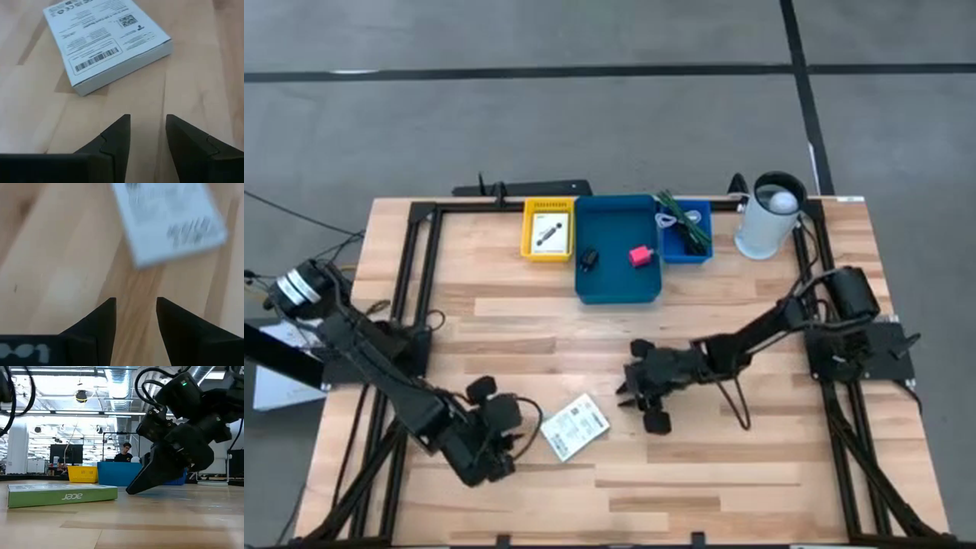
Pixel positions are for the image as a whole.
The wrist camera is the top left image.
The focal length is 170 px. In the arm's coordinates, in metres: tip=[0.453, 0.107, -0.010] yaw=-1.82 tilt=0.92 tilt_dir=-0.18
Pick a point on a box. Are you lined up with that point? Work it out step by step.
Box: at (105, 42)
Spot straight below the gripper: (149, 121)
Error right in the picture ≈ -0.032 m
Error up in the picture ≈ 0.061 m
Picture right, in the arm's axes = (cos(yaw), sin(yaw)) = (cos(-1.82), sin(-1.82)) = (-0.247, -0.969)
Picture up, in the arm's axes = (-sin(yaw), cos(yaw)) = (0.969, -0.247)
Move = error right × picture right + error up × picture up = -0.032 × (-0.247, -0.969) + 0.061 × (0.969, -0.247) = (0.067, 0.016) m
Goal = tip + move = (0.453, 0.107) + (0.067, 0.016) = (0.520, 0.123) m
Distance to move = √(0.067² + 0.016²) = 0.069 m
Lined up (within 0.02 m)? 0.069 ≥ 0.02, so no
